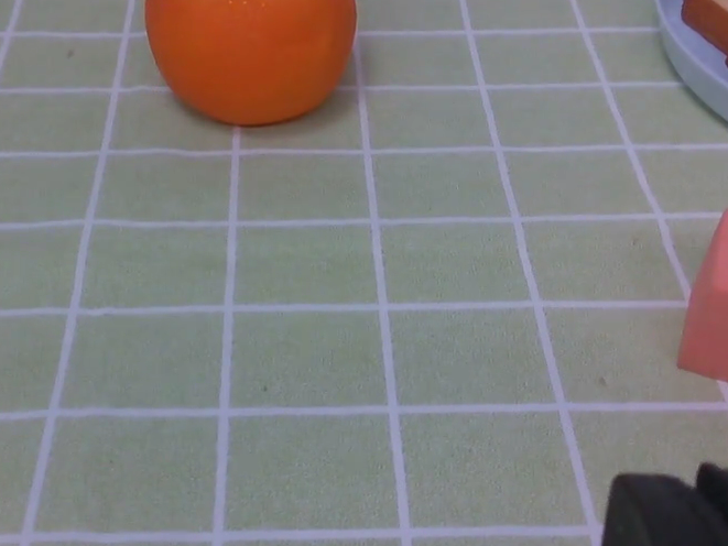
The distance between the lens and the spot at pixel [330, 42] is 13.6 inches.
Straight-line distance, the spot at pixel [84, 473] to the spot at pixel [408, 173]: 6.2 inches.
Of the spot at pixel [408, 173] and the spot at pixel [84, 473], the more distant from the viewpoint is the spot at pixel [408, 173].
